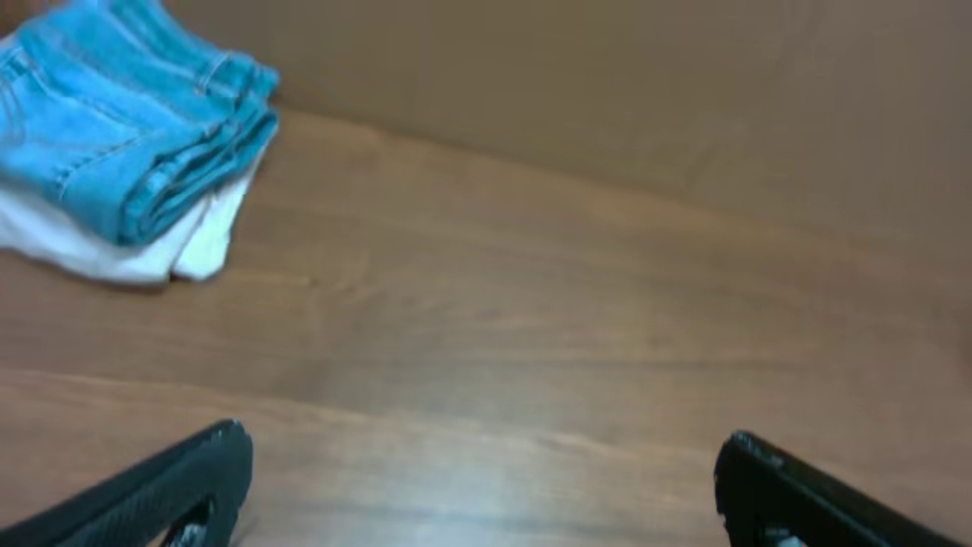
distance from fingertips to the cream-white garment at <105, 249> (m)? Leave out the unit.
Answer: 0.413
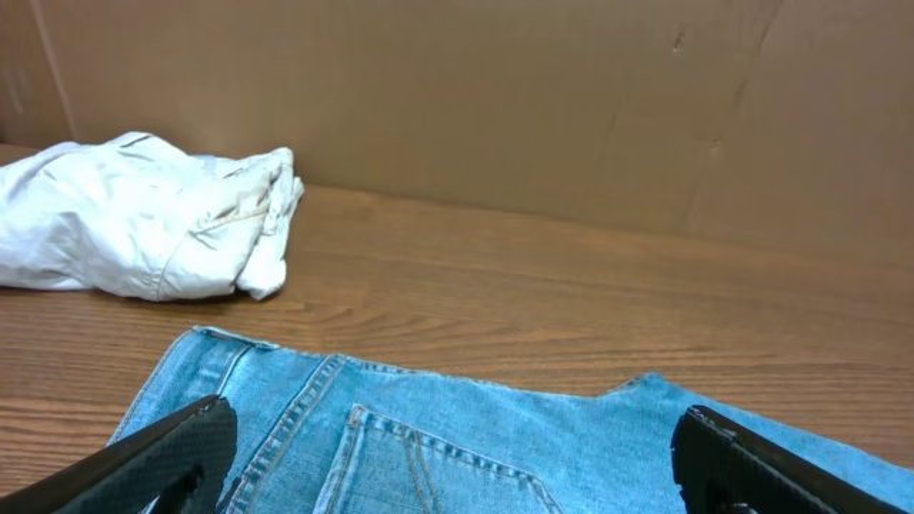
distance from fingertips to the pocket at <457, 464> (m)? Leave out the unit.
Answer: 0.190
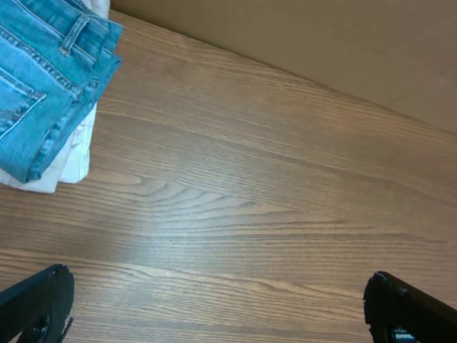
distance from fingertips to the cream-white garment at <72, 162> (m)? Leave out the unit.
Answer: 0.369
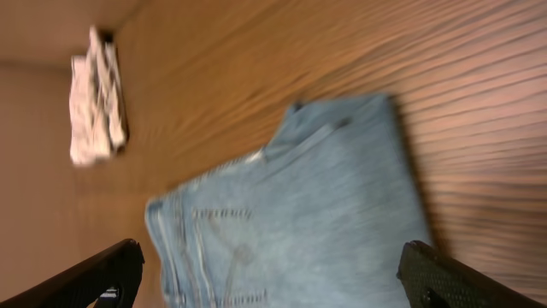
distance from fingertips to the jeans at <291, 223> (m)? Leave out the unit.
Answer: 0.177
